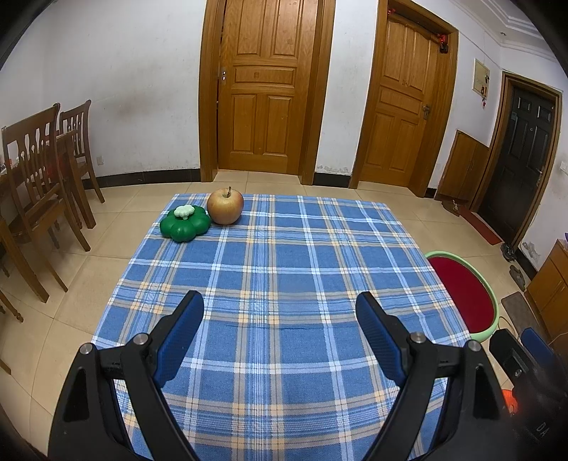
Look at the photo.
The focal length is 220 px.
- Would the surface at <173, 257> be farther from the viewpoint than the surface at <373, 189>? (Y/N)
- N
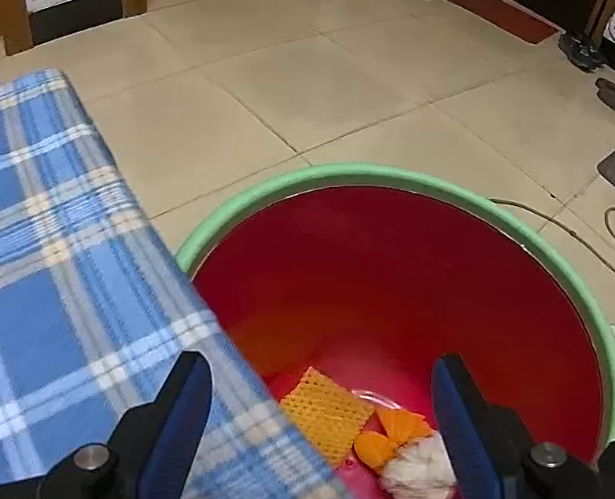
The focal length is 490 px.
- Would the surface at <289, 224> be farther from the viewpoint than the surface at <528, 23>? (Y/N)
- N
